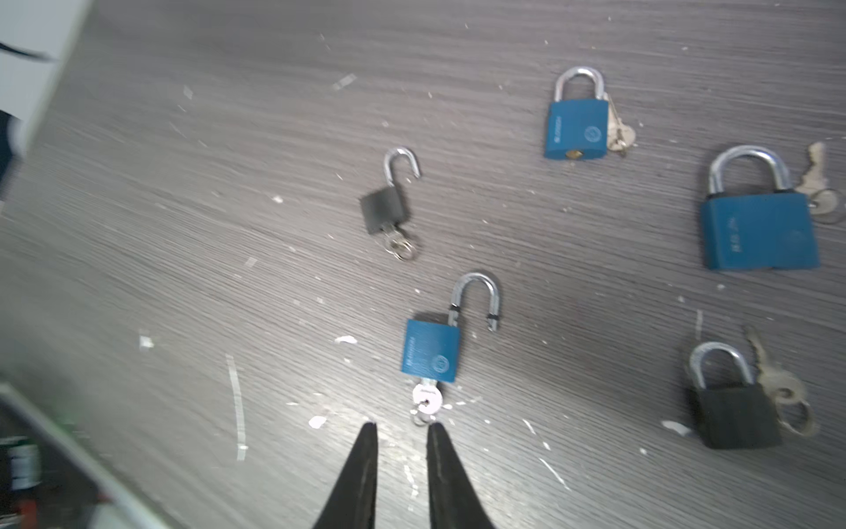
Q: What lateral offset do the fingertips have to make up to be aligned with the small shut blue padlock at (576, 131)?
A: Right 11.8 centimetres.
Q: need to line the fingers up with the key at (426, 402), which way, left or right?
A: Right.
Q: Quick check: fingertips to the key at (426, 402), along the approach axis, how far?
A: Approx. 8.1 centimetres.
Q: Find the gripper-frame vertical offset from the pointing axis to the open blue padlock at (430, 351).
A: Down 5.0 centimetres.
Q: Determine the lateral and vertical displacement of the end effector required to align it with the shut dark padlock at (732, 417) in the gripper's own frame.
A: Right 17.4 centimetres; down 4.8 centimetres.
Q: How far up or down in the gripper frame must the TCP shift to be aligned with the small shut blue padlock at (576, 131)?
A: Up 7.5 centimetres.
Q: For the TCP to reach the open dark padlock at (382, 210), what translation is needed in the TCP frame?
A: Left 1.4 centimetres; up 2.2 centimetres; forward 16.0 centimetres.
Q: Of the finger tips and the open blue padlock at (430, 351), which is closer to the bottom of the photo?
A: The finger tips.
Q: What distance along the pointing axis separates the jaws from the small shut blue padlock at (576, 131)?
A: Approx. 15.2 centimetres.
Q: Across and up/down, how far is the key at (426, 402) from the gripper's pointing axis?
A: Right 1.7 centimetres; down 8.1 centimetres.
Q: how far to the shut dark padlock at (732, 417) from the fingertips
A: Approx. 18.5 centimetres.
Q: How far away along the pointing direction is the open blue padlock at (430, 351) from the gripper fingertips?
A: Approx. 9.2 centimetres.
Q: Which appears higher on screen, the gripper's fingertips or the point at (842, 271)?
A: The point at (842, 271).
